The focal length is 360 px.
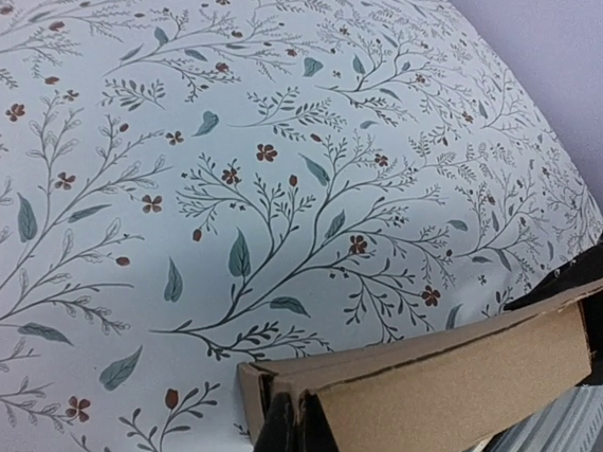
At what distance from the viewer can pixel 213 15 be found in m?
0.310

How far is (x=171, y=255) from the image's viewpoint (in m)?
0.209

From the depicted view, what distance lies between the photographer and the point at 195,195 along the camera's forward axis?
230 millimetres

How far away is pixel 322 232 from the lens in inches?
10.04

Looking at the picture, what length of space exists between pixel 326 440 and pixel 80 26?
354mm

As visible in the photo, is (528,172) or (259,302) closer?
(259,302)

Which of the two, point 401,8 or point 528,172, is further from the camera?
point 401,8

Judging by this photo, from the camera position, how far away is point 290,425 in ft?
0.241

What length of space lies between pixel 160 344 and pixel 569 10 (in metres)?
0.758

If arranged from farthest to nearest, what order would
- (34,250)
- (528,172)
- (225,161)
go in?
1. (528,172)
2. (225,161)
3. (34,250)

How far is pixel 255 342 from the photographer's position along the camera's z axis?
0.207 metres

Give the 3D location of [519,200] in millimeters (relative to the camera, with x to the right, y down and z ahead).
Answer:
(260, -30, 376)

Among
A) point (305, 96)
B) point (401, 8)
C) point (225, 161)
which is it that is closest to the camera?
point (225, 161)

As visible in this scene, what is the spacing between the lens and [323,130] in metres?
0.295

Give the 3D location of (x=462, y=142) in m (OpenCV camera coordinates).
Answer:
(0.181, -0.093, 0.371)

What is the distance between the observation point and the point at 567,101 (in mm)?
508

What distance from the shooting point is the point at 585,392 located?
0.299m

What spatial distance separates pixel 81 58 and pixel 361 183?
256mm

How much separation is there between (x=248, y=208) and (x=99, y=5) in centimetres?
25.7

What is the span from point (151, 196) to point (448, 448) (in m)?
0.214

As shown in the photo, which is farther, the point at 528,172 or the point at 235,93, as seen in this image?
the point at 528,172

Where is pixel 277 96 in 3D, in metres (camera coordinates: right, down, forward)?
(-0.020, -0.109, 0.293)

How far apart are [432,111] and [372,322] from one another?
0.831ft
